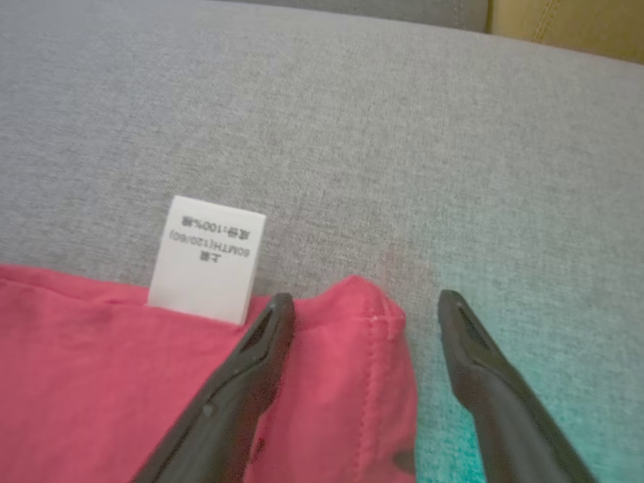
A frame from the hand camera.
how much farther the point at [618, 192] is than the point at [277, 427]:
4.5 centimeters
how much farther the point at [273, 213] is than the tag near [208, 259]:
2.6 centimeters
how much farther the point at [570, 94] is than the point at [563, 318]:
6.4 centimeters
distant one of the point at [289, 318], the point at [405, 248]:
the point at [405, 248]
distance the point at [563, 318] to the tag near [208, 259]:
10.9 centimeters
